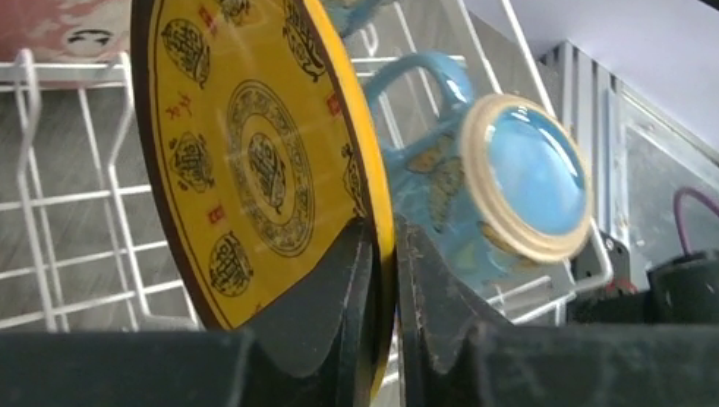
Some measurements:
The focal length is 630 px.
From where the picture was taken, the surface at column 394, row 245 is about 12.7 centimeters away.
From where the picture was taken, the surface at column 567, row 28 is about 63.0 centimeters away.
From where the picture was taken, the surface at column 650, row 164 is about 64.1 centimeters away.
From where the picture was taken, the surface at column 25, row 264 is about 28.4 centimeters away.
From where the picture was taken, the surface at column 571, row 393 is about 3.2 centimeters away.
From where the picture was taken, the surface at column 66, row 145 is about 30.7 centimeters away.
